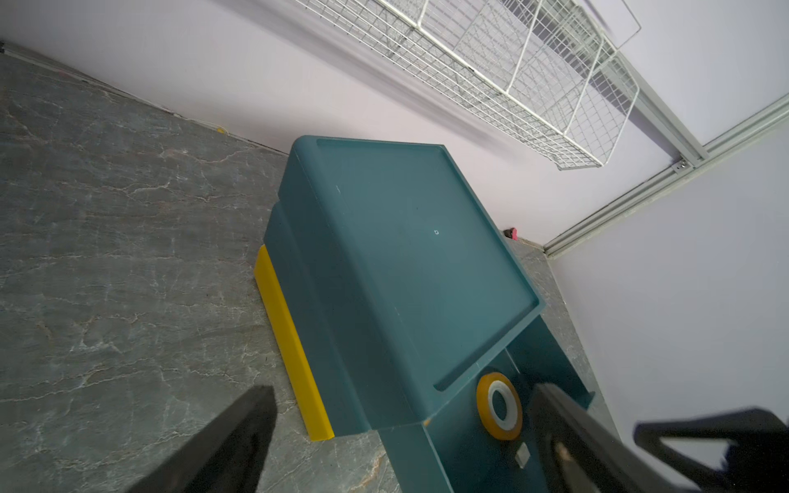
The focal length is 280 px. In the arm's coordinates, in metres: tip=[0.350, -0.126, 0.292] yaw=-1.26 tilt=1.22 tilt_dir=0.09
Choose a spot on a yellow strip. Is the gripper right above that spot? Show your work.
Yellow strip: pixel (305, 389)
Where the gripper would land: (255, 456)
Gap right in the picture: about 0.025 m
Gap up in the picture: about 0.051 m
Picture right, in the arm's axes = (cos(yaw), sin(yaw)) = (cos(-1.26), sin(-1.26)) = (0.306, -0.952)
Picture up, in the arm's axes = (-sin(yaw), cos(yaw)) = (0.952, 0.306)
Move = gap right * picture right + gap up * picture up = 0.025 * (0.306, -0.952) + 0.051 * (0.952, 0.306) = (0.056, -0.008) m
Target = tip + move = (0.350, -0.126) + (0.056, -0.008) = (0.406, -0.134) m
Length of the move = sqrt(0.056^2 + (-0.008)^2) = 0.057 m
Lined up (within 0.02 m)? 0.057 >= 0.02, so no
